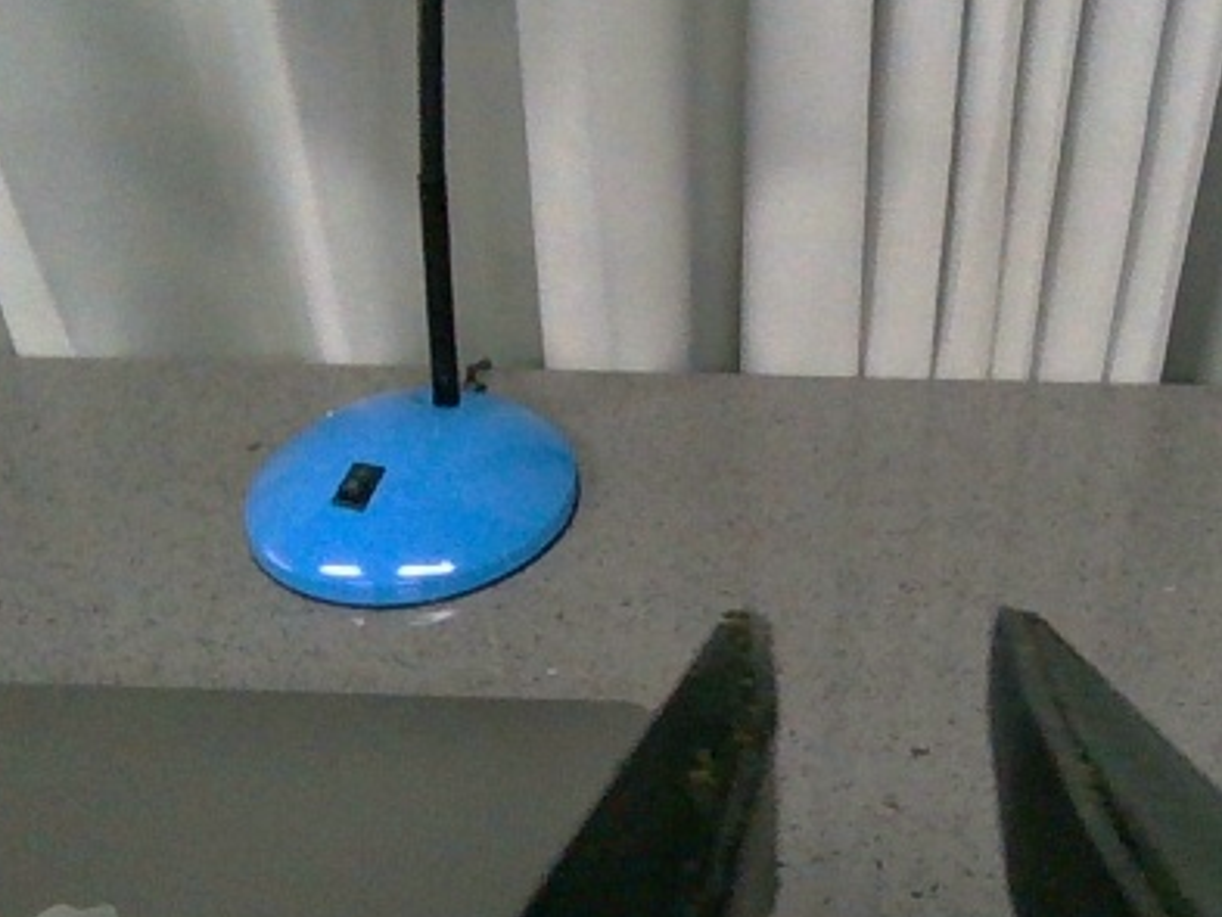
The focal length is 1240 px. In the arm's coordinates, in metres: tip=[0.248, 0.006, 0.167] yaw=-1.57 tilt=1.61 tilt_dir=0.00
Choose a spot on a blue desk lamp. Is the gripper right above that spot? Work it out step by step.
Blue desk lamp: at (415, 495)
Going straight down, the gripper lands: below the image
Gap right in the image ~ -0.147 m
Gap up in the image ~ 0.336 m
Image right, in the arm's axes = (cos(yaw), sin(yaw)) = (cos(-1.57), sin(-1.57)) = (0.001, -1.000)
Image up, in the arm's axes = (-sin(yaw), cos(yaw)) = (1.000, 0.001)
Move = gap right * image right + gap up * image up = -0.147 * (0.001, -1.000) + 0.336 * (1.000, 0.001) = (0.336, 0.147) m
Goal = tip + move = (0.248, 0.006) + (0.336, 0.147) = (0.584, 0.153) m
Length of the move = sqrt(0.336**2 + 0.147**2) = 0.367 m
Lined up (within 0.02 m)? 0.367 >= 0.02, so no
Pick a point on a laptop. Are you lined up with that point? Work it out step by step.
Laptop: at (35, 890)
Going straight down, the gripper lands: below the image
Gap right in the image ~ -0.222 m
Gap up in the image ~ 0.168 m
Image right, in the arm's axes = (cos(yaw), sin(yaw)) = (cos(-1.57), sin(-1.57)) = (0.001, -1.000)
Image up, in the arm's axes = (-sin(yaw), cos(yaw)) = (1.000, 0.001)
Move = gap right * image right + gap up * image up = -0.222 * (0.001, -1.000) + 0.168 * (1.000, 0.001) = (0.168, 0.222) m
Goal = tip + move = (0.248, 0.006) + (0.168, 0.222) = (0.416, 0.228) m
Length of the move = sqrt(0.168**2 + 0.222**2) = 0.278 m
Lined up (within 0.02 m)? 0.278 >= 0.02, so no
